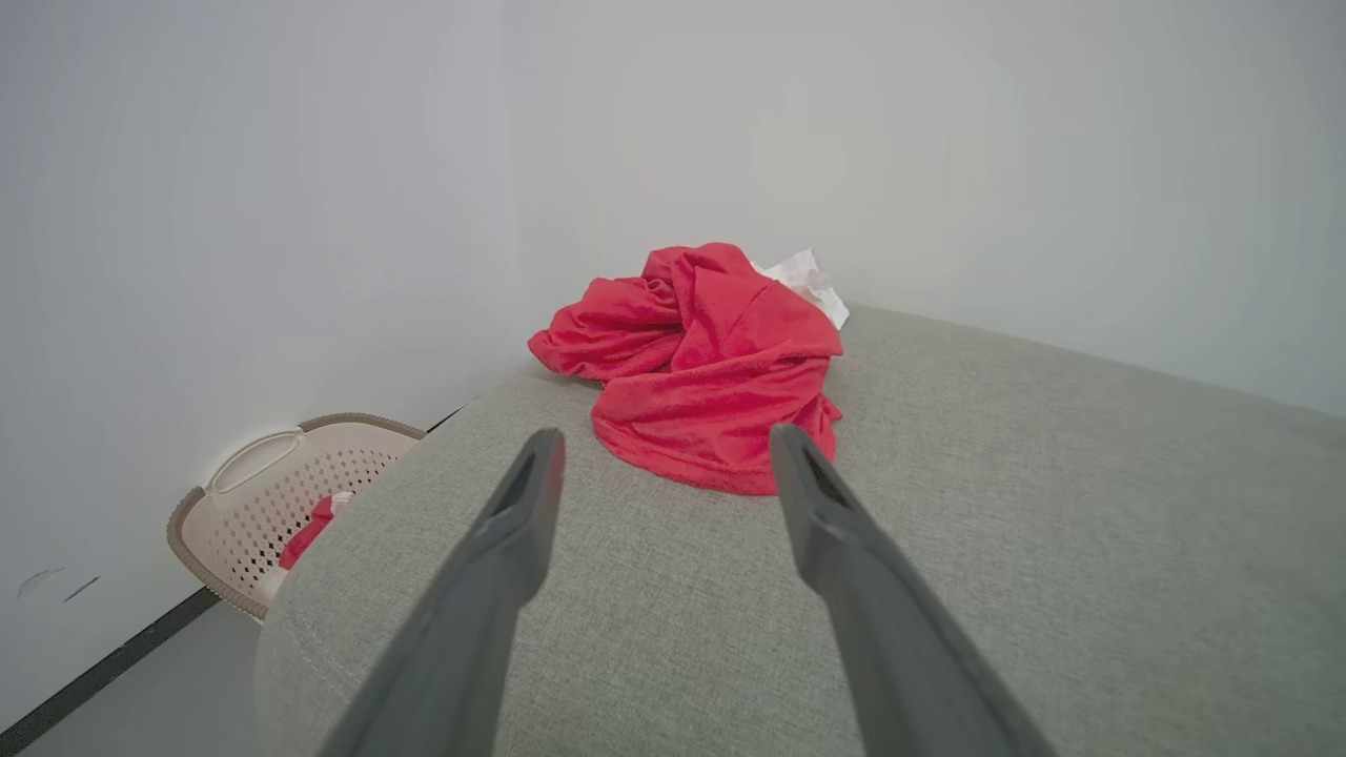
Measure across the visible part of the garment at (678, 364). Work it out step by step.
Actual span ≈ 20.6 cm
Edges: (531, 351), (826, 377)
Span in pixels = √((826 − 531)² + (377 − 351)²) = 296 px
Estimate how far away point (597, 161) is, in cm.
80.9
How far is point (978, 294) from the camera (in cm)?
67.2
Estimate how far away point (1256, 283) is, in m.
0.546
